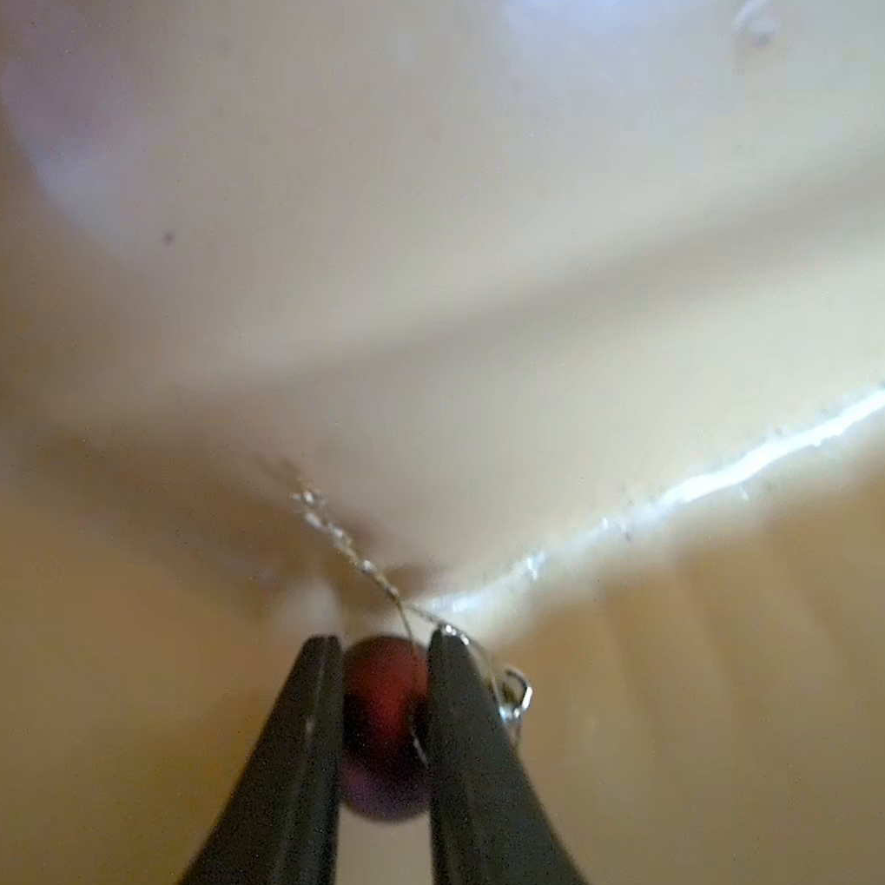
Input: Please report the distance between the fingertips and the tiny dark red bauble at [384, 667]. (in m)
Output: 0.019
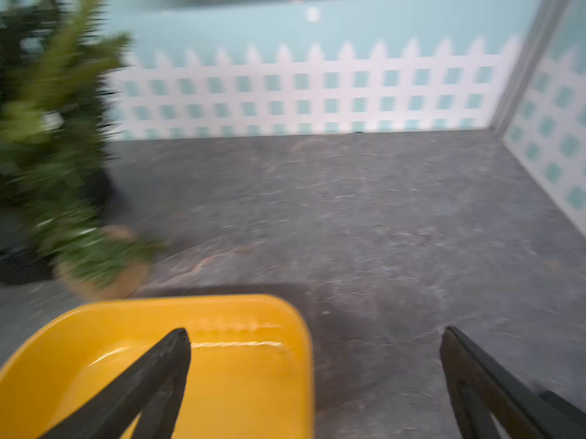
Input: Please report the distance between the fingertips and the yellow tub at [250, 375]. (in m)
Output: 0.199
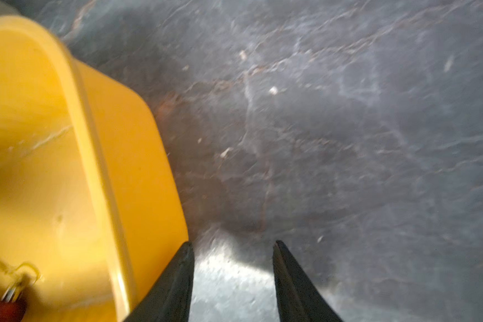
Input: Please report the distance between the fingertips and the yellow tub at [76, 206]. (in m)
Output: 0.138
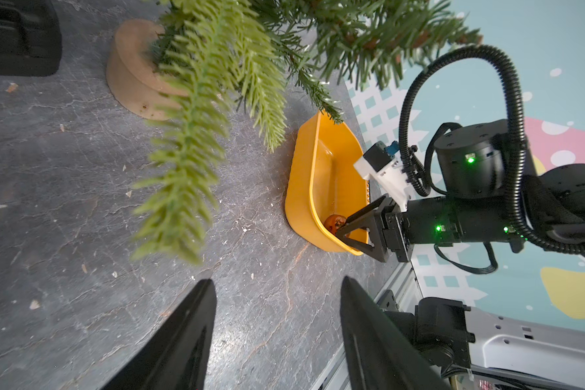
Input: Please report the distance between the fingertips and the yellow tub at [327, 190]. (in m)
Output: 0.390
